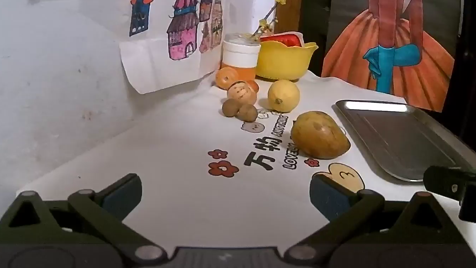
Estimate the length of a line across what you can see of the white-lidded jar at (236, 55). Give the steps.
True span: about 7.7 cm
Edges: (222, 53), (257, 60)
Span in the image = sqrt((257 - 222)^2 + (60 - 53)^2) = 36 px
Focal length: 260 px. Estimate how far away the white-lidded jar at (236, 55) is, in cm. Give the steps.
Depth = focal length * true span / span in the image = 260 * 7.7 / 36 = 55.6 cm
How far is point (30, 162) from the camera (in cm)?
18.8
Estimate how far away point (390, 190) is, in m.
0.239
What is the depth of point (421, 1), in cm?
76.0
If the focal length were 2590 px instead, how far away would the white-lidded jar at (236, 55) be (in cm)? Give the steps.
Depth = focal length * true span / span in the image = 2590 * 7.7 / 36 = 554.0 cm
